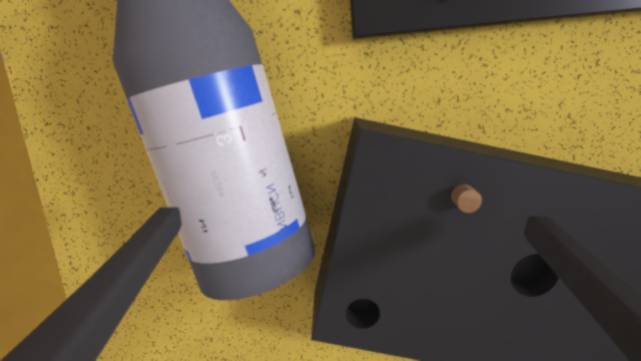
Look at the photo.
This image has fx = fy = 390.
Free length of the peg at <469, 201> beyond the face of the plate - 0.7 centimeters
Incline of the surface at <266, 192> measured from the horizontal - 43 degrees
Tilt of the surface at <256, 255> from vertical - 70 degrees
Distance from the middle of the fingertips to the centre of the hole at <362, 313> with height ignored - 4.7 centimeters
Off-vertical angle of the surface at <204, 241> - 72 degrees
